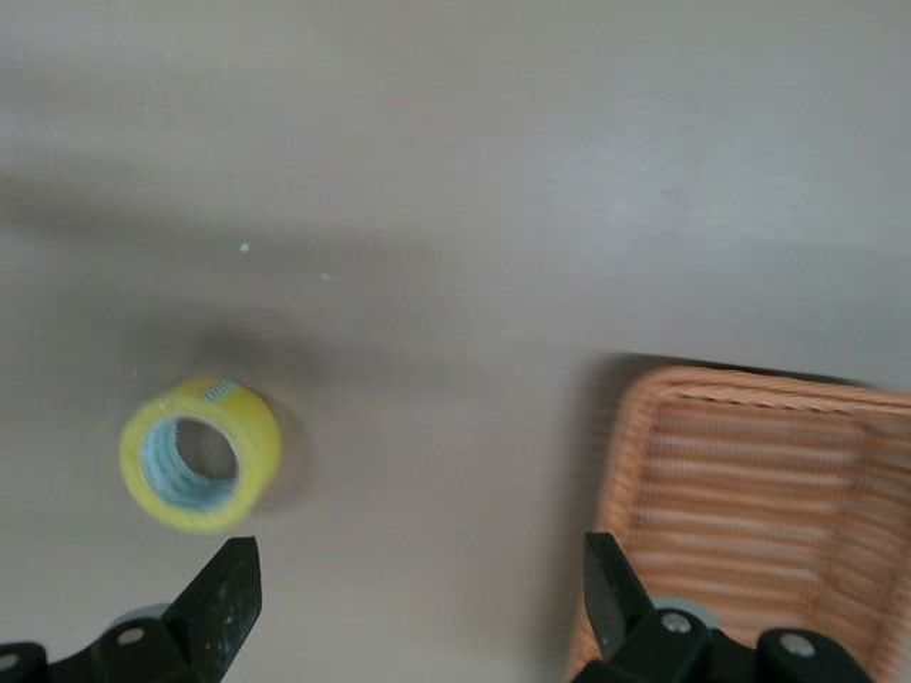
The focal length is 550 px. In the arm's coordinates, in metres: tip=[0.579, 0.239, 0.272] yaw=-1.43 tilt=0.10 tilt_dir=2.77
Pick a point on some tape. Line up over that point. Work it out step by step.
Tape: pixel (185, 498)
Spot straight below the gripper: (458, 352)
Gap right in the image ~ -0.201 m
Gap up in the image ~ -0.102 m
Image right, in the arm's axes = (cos(yaw), sin(yaw)) = (cos(-1.43), sin(-1.43)) = (0.140, -0.990)
Image up, in the arm's axes = (-sin(yaw), cos(yaw)) = (0.990, 0.140)
Move = gap right * image right + gap up * image up = -0.201 * (0.140, -0.990) + (-0.102) * (0.990, 0.140) = (-0.129, 0.185) m
New position = tip + move = (0.579, 0.239) + (-0.129, 0.185) = (0.450, 0.424) m
Distance to move = sqrt((-0.129)**2 + 0.185**2) = 0.226 m
Lined up to begin with (within 0.02 m)? 0.226 >= 0.02, so no
